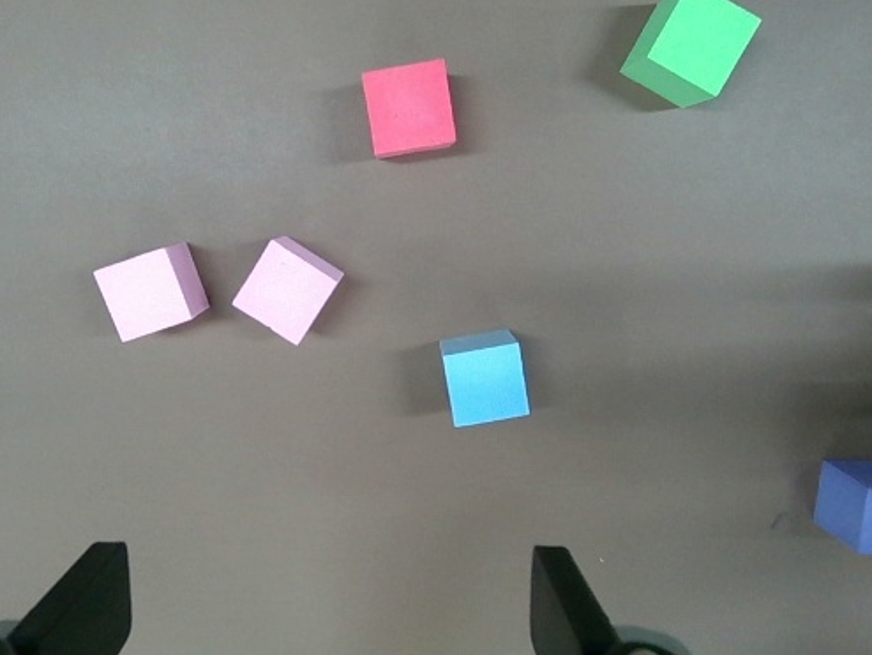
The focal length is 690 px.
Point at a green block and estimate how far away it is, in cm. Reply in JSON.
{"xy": [694, 37], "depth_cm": 48.6}
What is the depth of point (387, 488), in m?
0.62
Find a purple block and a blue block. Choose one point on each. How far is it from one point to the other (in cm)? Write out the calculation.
Purple block: pixel (152, 292), depth ≈ 53.0 cm
Blue block: pixel (482, 364), depth ≈ 53.5 cm
Gap across the image ≈ 26.3 cm
Depth gap = 53.5 - 53.0 = 0.5 cm
Total distance = √(gap across the image² + depth gap²) = √(26.3² + 0.5²) = 26.3 cm
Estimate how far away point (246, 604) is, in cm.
64.9
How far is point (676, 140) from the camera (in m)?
0.56
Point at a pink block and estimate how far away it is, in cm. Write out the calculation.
Pixel: (408, 97)
Opposite edges: (403, 66), (417, 151)
Size in the image = √((417 - 403)² + (151 - 66)²) = 86 px
Actual size ≈ 6.2 cm
Distance from the camera = focal length · actual size / size in the image = 690 · 6.2 / 86 = 49.7 cm
